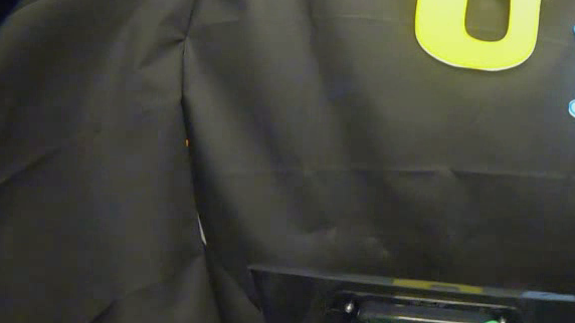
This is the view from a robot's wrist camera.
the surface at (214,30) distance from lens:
25.9 in
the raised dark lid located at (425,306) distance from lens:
9.5 in
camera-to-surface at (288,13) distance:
25.8 in
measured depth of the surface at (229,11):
25.5 in
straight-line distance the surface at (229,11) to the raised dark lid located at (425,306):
28.2 in
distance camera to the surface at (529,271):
24.8 in
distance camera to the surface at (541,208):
23.8 in
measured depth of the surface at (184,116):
26.9 in
